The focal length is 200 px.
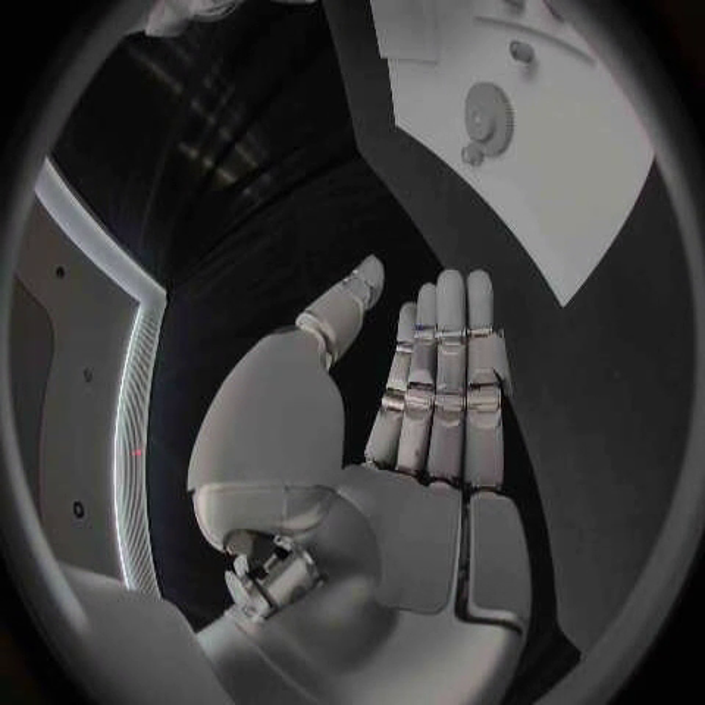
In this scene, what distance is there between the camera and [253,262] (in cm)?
111.1

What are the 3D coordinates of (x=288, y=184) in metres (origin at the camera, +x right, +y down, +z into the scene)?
(-0.510, -1.033, 1.273)

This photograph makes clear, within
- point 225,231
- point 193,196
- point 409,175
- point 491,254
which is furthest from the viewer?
point 225,231

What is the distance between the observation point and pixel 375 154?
47.2 centimetres

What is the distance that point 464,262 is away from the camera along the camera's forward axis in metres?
0.292

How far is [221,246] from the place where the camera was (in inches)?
49.22

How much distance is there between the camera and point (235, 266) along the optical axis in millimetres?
1127

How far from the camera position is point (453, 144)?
7.27 inches

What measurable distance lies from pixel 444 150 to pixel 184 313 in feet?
5.156

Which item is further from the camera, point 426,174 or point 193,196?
point 193,196

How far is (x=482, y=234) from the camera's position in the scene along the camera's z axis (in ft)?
0.721

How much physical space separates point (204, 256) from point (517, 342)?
72.83 inches

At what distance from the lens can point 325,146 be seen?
1.027 m

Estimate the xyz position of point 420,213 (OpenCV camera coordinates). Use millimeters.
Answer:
(143, -242, 381)

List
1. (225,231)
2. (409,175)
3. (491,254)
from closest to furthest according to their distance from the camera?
(491,254)
(409,175)
(225,231)

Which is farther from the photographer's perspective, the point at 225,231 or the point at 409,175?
the point at 225,231

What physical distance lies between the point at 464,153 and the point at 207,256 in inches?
68.08

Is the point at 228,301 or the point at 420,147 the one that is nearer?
the point at 420,147

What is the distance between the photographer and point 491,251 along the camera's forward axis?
21.6cm

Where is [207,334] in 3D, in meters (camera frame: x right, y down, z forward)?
(-0.850, -0.083, 0.966)

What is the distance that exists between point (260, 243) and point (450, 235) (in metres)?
1.248

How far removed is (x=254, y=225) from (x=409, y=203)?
1.302 meters

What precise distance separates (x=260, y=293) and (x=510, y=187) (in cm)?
111.0
